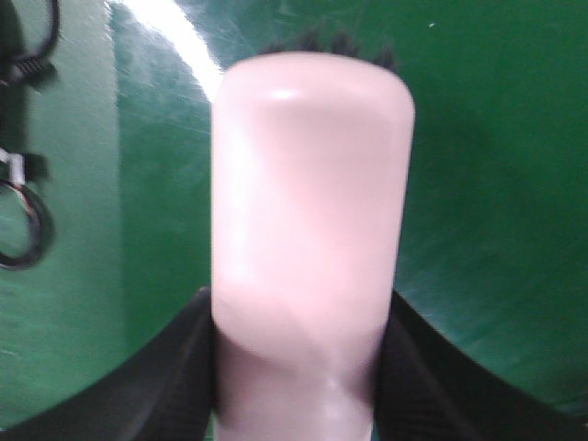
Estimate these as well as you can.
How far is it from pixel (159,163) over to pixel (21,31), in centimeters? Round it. Straight line: 9cm.
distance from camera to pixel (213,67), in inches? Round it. It's about 8in away.
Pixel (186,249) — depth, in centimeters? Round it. Around 24cm.
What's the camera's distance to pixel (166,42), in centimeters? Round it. 21cm or so.
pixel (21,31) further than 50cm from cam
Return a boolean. False
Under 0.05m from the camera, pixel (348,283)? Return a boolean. False
